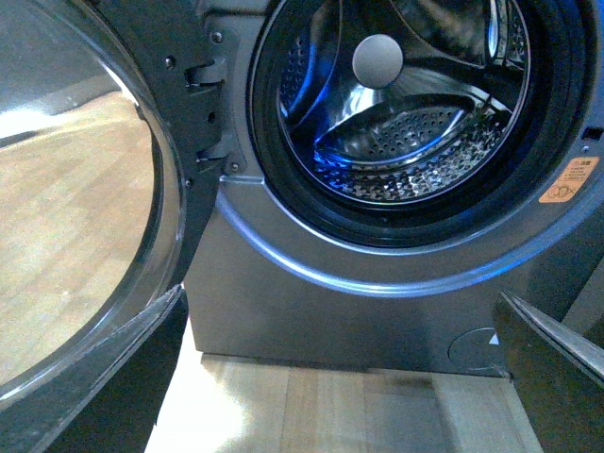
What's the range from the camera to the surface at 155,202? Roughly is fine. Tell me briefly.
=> 14 inches from the camera.
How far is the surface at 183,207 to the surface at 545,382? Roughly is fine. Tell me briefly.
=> Somewhere around 12 inches.
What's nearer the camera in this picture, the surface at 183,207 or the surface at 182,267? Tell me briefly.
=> I'd say the surface at 183,207.
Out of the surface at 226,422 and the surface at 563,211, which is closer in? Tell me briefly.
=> The surface at 563,211.
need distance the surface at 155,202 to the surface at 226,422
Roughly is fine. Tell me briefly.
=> About 16 inches, straight-line.
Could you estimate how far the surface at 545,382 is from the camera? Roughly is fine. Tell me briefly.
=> 3 inches, roughly.
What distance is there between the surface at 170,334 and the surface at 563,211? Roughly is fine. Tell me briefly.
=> ~21 inches
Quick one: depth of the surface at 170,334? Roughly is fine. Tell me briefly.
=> Roughly 3 inches from the viewpoint.
